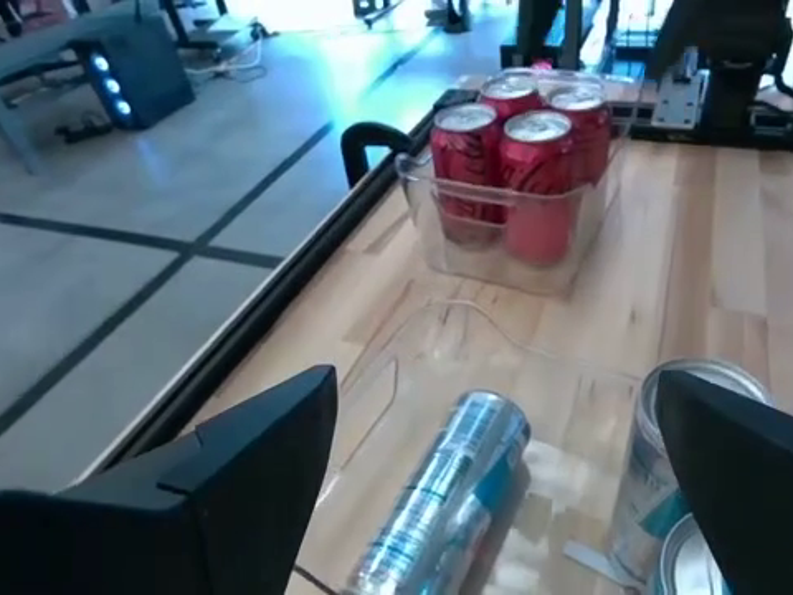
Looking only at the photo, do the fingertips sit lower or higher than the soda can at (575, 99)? In the photo, the fingertips appear lower than the soda can at (575, 99).
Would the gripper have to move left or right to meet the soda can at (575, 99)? Easy: right.
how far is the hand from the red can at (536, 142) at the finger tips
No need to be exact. It measures 14 in.
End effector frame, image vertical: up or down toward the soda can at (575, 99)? Head up to aim at the soda can at (575, 99).
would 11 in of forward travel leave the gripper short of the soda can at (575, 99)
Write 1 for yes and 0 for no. 1
